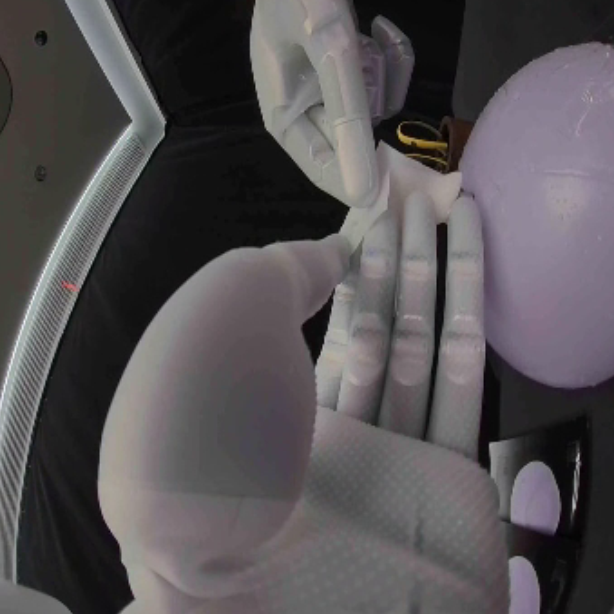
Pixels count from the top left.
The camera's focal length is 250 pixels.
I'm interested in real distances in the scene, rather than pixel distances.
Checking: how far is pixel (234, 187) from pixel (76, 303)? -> approx 38.6 inches
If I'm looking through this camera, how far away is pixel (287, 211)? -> Pixel (287, 211) sits about 31.6 inches away.
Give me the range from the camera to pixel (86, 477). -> Maybe 25.0 inches.
